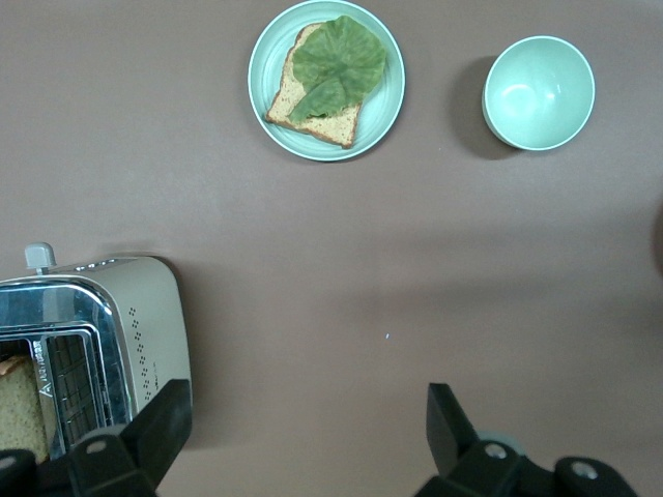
| the blue plate at (380, 108) left/right of gripper | right |
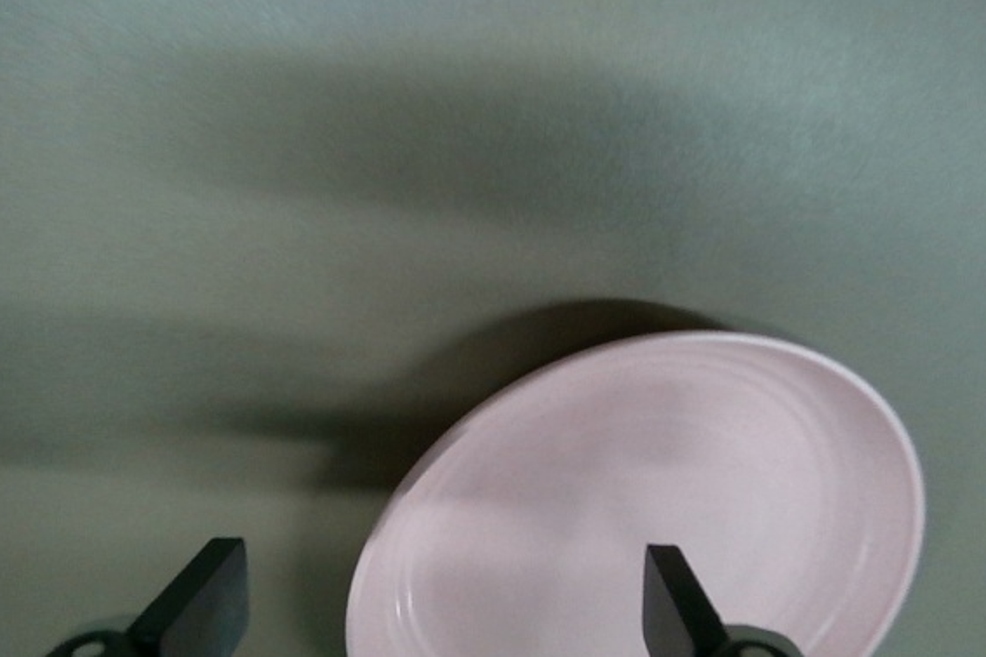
| the pink plate at (739, 449) left/right of gripper | right |
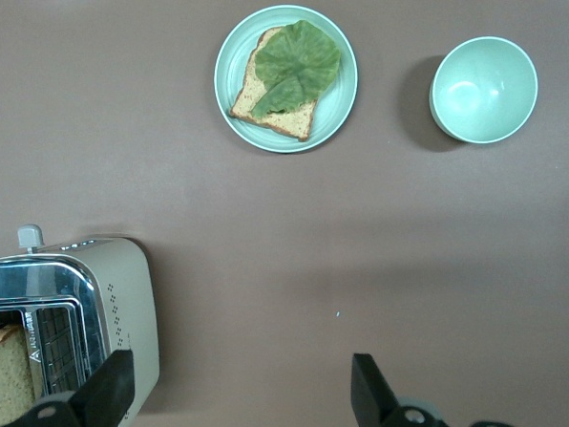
| the blue plate at (334, 105) left/right of gripper | right |
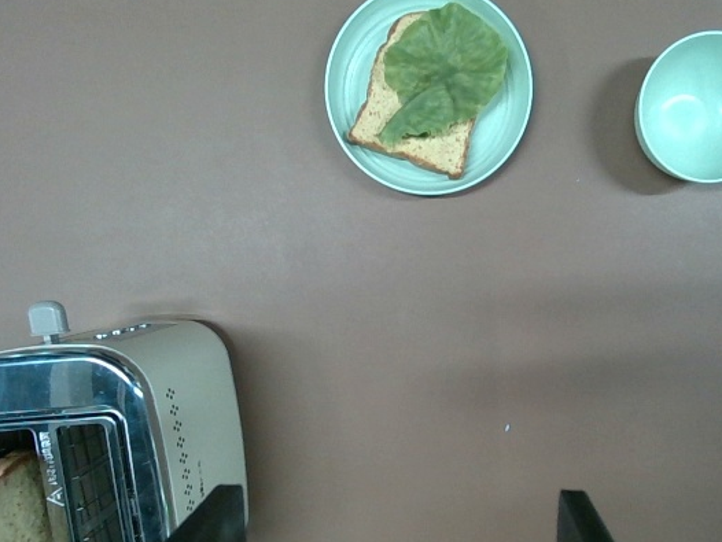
| the blue plate at (500, 129) left/right of gripper | right |
